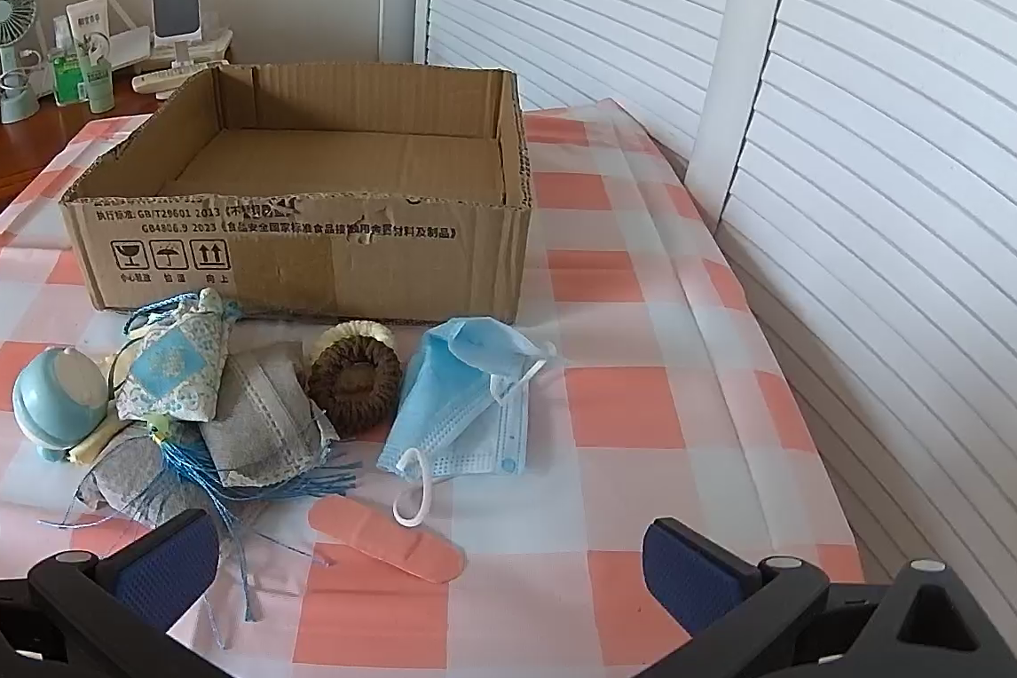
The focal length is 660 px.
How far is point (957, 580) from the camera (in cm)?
7.6
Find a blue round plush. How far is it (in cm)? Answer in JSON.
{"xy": [61, 402], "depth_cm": 25.6}
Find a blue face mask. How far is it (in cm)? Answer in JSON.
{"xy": [465, 411], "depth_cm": 29.8}
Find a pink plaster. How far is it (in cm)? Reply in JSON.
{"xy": [385, 540], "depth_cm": 26.1}
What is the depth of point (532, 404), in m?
0.320
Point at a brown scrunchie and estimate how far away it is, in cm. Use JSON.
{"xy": [358, 380], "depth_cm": 30.8}
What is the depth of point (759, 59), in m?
0.408
